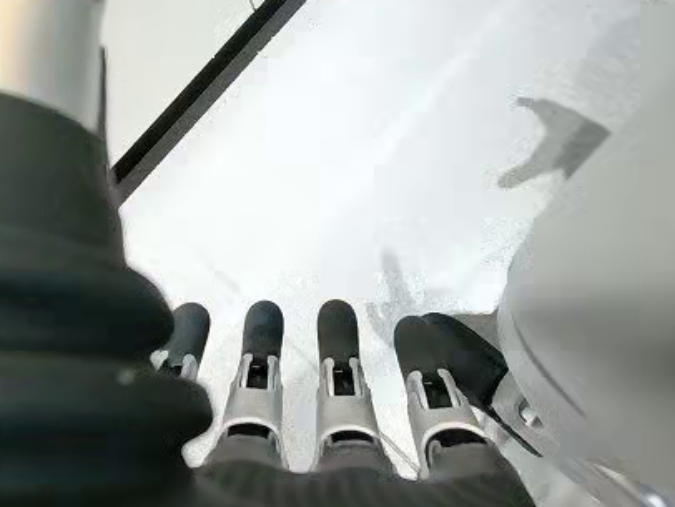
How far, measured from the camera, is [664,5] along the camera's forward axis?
21.40 inches

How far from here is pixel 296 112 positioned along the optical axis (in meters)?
0.709

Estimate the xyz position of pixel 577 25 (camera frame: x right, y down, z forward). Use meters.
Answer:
(0.253, -0.245, 0.575)

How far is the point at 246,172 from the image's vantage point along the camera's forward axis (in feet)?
2.447

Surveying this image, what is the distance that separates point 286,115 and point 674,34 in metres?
0.436

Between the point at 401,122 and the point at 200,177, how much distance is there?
321 millimetres

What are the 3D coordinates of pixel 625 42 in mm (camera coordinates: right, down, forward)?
(293, -219, 561)

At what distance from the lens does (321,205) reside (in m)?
0.701

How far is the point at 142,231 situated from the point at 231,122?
0.213 meters

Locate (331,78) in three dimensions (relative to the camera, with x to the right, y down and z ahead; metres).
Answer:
(-0.008, -0.236, 0.686)

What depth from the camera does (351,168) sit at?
68.3 cm

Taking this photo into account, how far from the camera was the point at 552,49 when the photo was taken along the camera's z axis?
0.586 m

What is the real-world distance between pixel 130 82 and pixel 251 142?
0.184m

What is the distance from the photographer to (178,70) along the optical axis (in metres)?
0.707

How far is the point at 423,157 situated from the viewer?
647mm

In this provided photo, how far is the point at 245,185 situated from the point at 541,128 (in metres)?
0.391

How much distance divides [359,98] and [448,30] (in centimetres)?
13.0

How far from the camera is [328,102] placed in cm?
69.1
